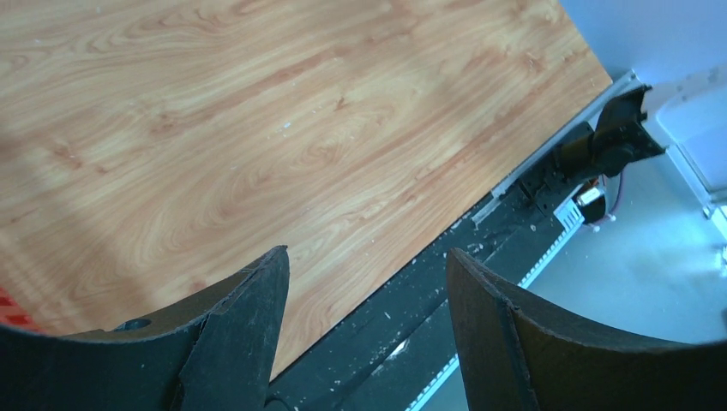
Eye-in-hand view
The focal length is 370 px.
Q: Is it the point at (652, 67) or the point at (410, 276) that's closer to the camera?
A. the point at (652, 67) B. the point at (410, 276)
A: B. the point at (410, 276)
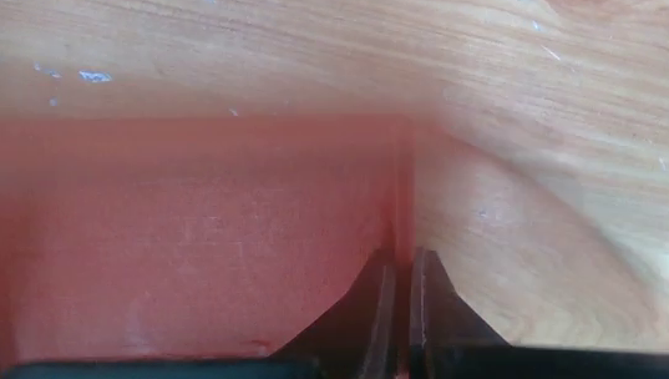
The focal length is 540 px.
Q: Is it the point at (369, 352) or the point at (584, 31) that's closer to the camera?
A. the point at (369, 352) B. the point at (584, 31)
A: A. the point at (369, 352)
